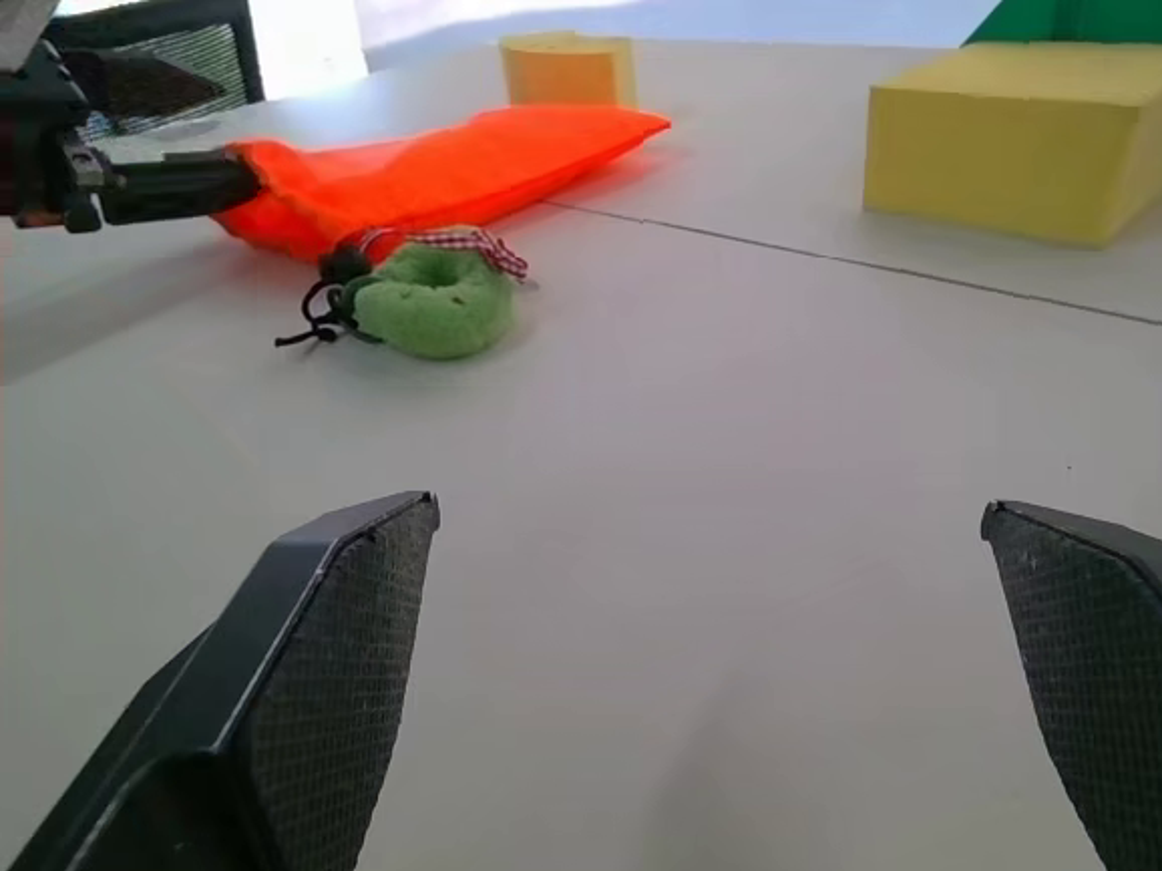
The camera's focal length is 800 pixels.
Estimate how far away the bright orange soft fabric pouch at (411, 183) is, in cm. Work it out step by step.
Actual span ≈ 17.5 cm
Edge pixels: (240, 206), (613, 157)
Span in the image = √((613 − 240)² + (206 − 157)²) = 376 px
Depth = focal length × actual span / span in the image = 800 × 17.5 / 376 = 37.2 cm
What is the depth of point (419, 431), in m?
0.229
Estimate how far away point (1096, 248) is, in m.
0.280
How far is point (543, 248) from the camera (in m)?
0.341
